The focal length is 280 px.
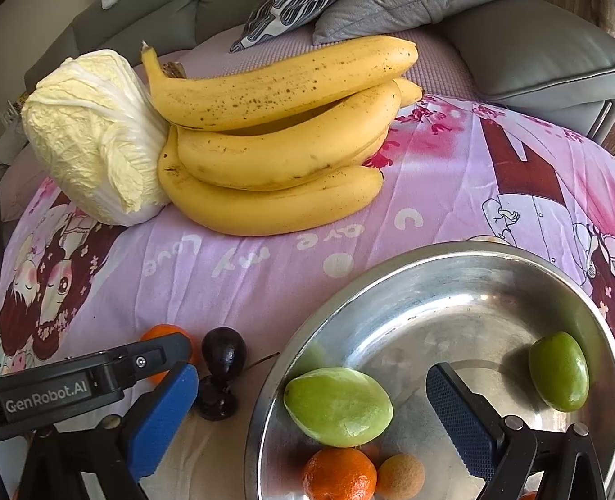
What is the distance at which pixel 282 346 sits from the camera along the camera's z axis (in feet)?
0.52

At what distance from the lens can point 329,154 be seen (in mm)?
163

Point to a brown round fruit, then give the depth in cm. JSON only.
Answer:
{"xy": [400, 476], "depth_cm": 9.5}

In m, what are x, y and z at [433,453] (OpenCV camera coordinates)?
(0.072, 0.112, 0.112)

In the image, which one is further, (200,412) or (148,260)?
(148,260)

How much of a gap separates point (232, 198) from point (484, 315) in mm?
184

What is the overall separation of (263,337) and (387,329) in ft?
0.25

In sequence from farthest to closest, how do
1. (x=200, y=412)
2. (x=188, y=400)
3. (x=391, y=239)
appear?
(x=391, y=239) → (x=200, y=412) → (x=188, y=400)

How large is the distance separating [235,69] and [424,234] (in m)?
0.41

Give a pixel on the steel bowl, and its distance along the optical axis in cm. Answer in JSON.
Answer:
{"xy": [440, 271], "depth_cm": 14.0}

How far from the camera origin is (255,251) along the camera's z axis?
199mm

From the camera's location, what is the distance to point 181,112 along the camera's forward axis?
0.491 ft

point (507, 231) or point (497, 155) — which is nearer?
point (507, 231)

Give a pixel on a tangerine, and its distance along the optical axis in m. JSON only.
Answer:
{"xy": [339, 479], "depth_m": 0.094}

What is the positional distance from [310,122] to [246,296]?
0.12m

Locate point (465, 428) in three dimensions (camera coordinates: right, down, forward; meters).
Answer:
(0.051, 0.056, 0.065)

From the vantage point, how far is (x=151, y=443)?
0.192 ft

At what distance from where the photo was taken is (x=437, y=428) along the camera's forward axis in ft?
0.39

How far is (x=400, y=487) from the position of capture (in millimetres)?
92

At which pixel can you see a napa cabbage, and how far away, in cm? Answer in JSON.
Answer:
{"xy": [92, 136], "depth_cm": 12.9}

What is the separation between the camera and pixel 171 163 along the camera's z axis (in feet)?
0.62
